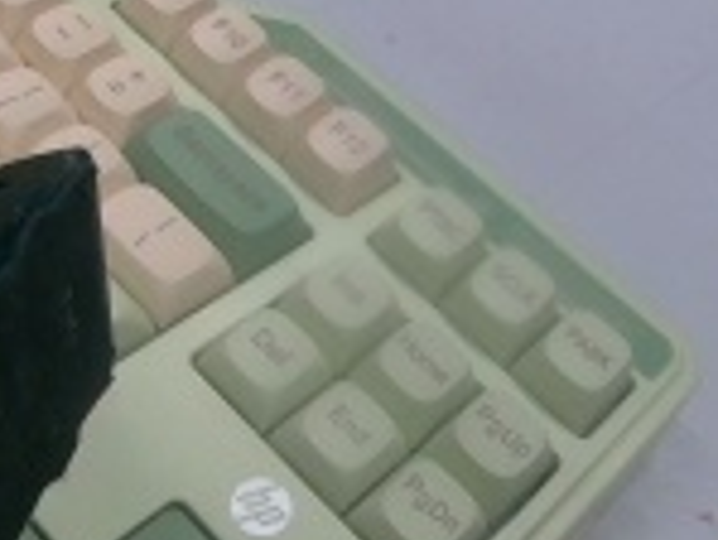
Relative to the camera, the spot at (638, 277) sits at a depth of 27.6 cm.
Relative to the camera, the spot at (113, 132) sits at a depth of 21.1 cm.
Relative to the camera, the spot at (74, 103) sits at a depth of 21.4 cm.
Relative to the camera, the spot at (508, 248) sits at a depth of 20.6 cm.
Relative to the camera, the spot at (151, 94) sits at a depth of 21.3 cm.
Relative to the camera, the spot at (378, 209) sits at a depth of 21.9 cm.
